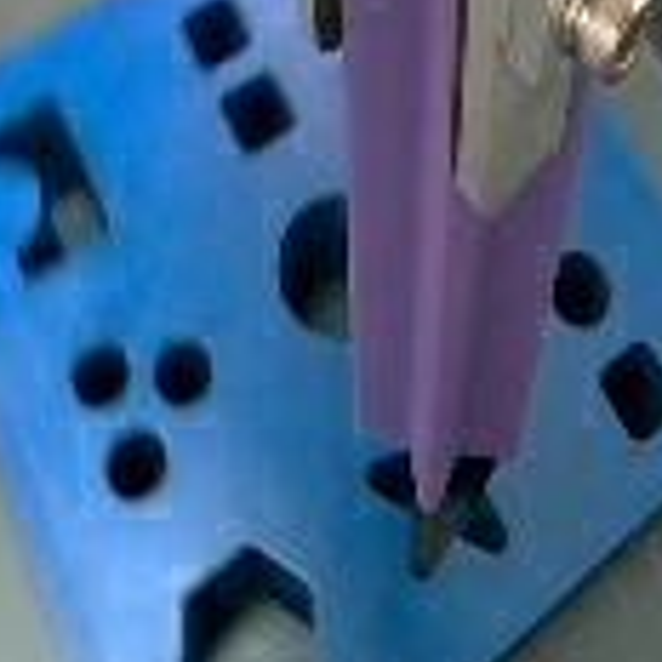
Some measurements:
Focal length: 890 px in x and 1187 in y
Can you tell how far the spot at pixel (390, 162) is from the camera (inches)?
6.4 in
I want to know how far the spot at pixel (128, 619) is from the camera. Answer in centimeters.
26.8 cm
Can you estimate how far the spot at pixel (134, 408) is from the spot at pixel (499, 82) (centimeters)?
19.0 cm
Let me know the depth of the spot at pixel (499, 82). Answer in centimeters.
12.6 cm
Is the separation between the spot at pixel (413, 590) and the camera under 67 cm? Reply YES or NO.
YES
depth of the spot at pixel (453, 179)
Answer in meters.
0.156 m
